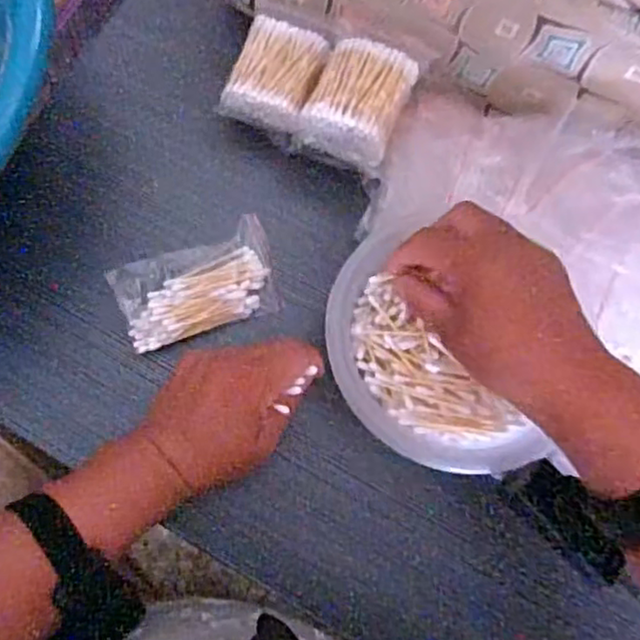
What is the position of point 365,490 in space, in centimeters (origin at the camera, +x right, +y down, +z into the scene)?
(2.6, 11.8, 46.9)

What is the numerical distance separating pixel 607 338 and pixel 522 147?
0.14 metres

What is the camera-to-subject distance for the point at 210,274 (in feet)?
1.48

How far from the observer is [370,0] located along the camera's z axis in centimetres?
48.1

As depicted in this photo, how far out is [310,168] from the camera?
0.51 metres

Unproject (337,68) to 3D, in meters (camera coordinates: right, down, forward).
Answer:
(0.008, -0.179, 0.452)

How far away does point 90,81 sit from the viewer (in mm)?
497

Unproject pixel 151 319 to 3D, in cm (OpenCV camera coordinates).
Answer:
(-12.2, -0.1, 44.1)

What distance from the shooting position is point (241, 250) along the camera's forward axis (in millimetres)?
459

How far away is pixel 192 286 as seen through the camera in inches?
17.66

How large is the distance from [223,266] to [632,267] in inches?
10.82

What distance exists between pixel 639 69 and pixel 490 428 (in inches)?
10.44

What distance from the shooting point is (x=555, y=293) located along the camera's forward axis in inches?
15.43

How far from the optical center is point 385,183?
1.654 ft

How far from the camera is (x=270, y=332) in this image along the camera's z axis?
1.564ft

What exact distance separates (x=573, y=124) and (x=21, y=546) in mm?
456

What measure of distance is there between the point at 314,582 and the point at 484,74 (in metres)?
0.40
